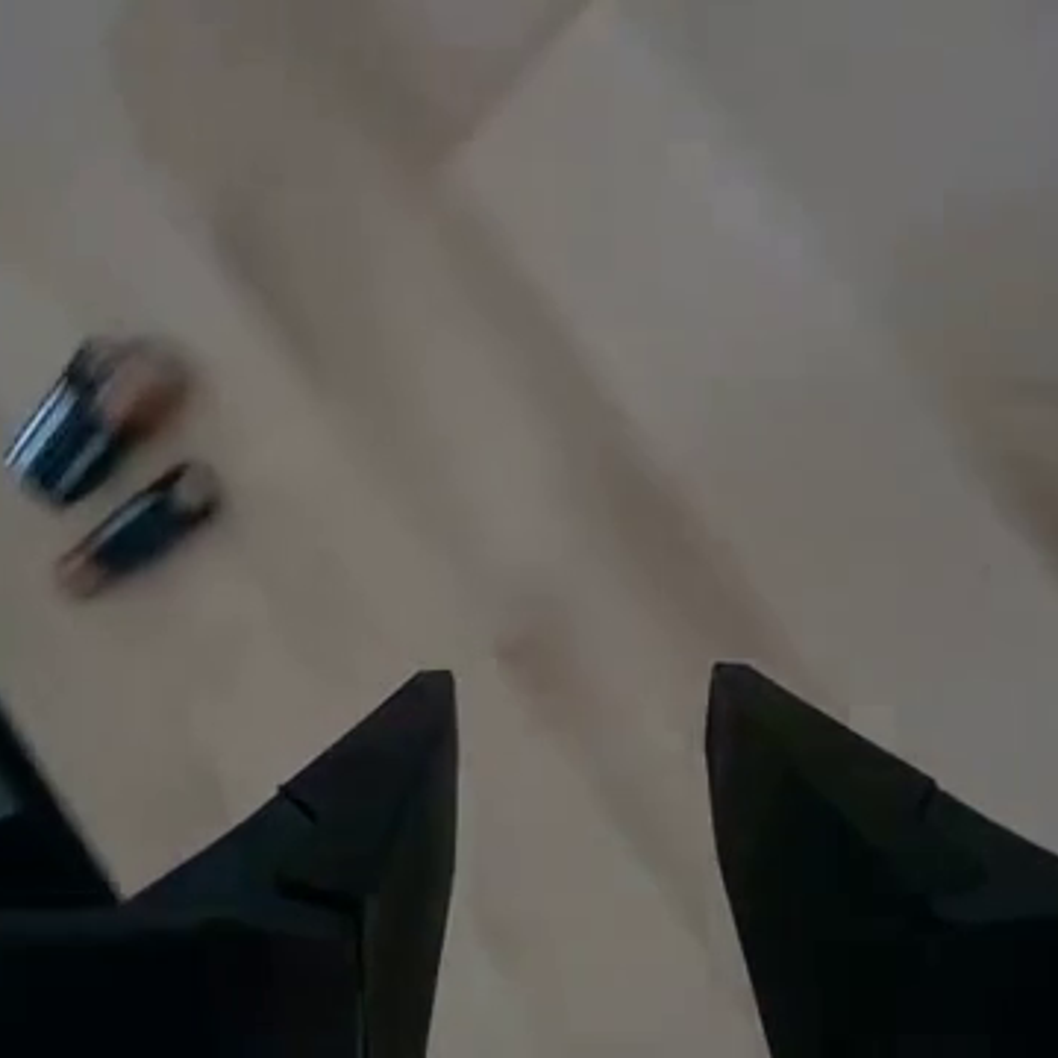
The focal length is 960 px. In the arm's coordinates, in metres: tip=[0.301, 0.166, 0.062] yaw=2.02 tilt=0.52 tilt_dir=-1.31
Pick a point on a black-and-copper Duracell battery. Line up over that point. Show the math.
Black-and-copper Duracell battery: at (168, 509)
Spot straight below the gripper: (735, 549)
Error right in the picture ≈ -0.123 m
Error up in the picture ≈ -0.005 m, ignoring height (the point only appears above the landing spot because of the viewpoint)
Picture right, in the arm's axes = (cos(yaw), sin(yaw)) = (cos(2.02), sin(2.02)) = (-0.434, 0.901)
Picture up, in the arm's axes = (-sin(yaw), cos(yaw)) = (-0.901, -0.434)
Move = error right × picture right + error up × picture up = -0.123 × (-0.434, 0.901) + (-0.005) × (-0.901, -0.434) = (0.058, -0.109) m
New position = tip + move = (0.301, 0.166) + (0.058, -0.109) = (0.359, 0.057) m
Distance to move = √(0.058² + (-0.109)²) = 0.123 m
Lined up before moving (within 0.02 m)? 0.123 ≥ 0.02, so no
